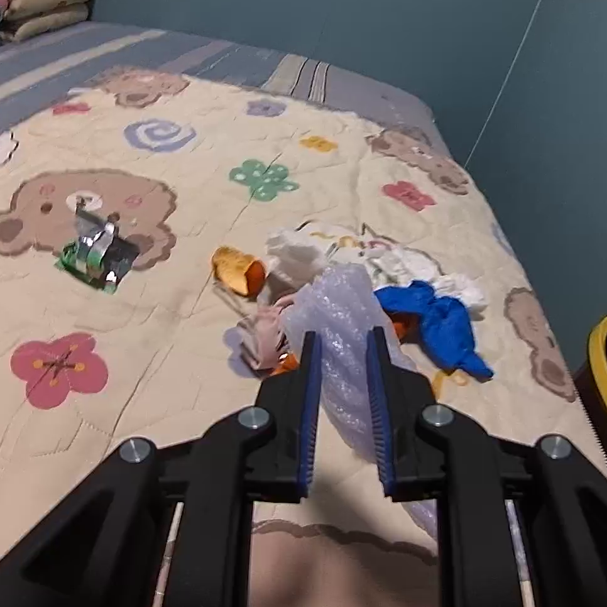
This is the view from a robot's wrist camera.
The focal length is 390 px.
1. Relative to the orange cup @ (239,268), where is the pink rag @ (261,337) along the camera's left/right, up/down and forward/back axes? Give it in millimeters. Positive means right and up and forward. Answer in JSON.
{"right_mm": 37, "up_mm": -47, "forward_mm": -78}
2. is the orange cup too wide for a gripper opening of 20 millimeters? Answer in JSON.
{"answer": true}
